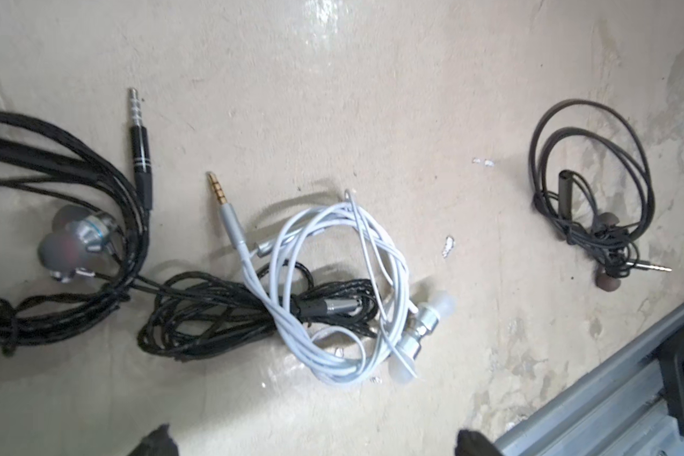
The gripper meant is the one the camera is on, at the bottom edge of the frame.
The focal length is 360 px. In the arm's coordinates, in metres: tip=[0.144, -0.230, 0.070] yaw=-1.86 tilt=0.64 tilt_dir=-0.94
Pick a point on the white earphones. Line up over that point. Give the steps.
White earphones: pixel (287, 327)
Going straight down, the gripper lands at: (261, 379)
Gap right in the picture ≈ 0.005 m
Gap up in the picture ≈ 0.023 m
Picture right, in the arm's axes = (cos(yaw), sin(yaw)) = (cos(-1.86), sin(-1.86)) = (-0.285, -0.958)
Picture up, in the arm's axes = (-sin(yaw), cos(yaw)) = (0.958, -0.285)
Move = gap right × picture right + gap up × picture up = 0.005 × (-0.285, -0.958) + 0.023 × (0.958, -0.285) = (0.021, -0.011) m
New position = tip + move = (0.144, -0.230) + (0.021, -0.011) = (0.165, -0.241) m
Length of the move = √(0.021² + (-0.011)²) = 0.024 m
Lined up to begin with (within 0.02 m)? 0.024 ≥ 0.02, so no
